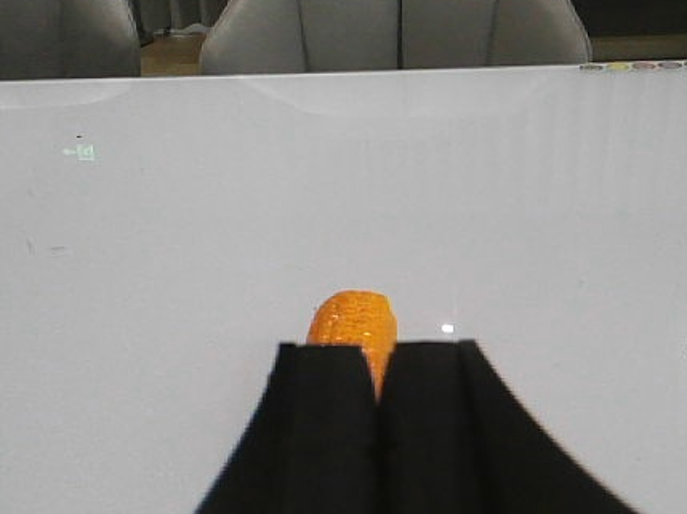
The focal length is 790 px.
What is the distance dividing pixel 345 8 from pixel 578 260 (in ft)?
2.062

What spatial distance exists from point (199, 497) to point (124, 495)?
0.107 ft

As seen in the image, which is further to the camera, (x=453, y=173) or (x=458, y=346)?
(x=453, y=173)

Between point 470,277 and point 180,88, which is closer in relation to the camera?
point 470,277

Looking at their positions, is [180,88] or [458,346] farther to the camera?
[180,88]

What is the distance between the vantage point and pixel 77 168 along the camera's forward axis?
668 millimetres

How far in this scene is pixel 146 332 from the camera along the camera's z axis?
1.497 feet

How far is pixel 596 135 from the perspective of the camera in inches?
26.80

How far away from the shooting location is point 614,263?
49.6 cm

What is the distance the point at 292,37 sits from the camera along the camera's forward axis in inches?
39.78

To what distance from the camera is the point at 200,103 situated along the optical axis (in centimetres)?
80.3

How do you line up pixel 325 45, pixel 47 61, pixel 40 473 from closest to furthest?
pixel 40 473, pixel 325 45, pixel 47 61

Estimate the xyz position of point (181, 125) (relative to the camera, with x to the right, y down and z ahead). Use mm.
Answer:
(-154, -125, 751)

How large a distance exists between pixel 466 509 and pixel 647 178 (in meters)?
0.570

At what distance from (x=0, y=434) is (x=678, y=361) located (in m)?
0.336

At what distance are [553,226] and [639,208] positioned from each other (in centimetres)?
6.9

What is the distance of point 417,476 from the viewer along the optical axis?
0.088 metres

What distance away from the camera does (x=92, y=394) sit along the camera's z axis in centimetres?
41.1

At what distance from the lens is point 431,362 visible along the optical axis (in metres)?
0.108

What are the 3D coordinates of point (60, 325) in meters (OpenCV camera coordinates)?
(-0.163, 0.039, 0.467)

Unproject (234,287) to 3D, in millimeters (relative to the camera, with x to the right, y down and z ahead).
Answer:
(-67, 18, 492)

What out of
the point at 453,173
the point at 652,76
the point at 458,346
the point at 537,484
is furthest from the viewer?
the point at 652,76

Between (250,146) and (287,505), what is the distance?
0.629 m
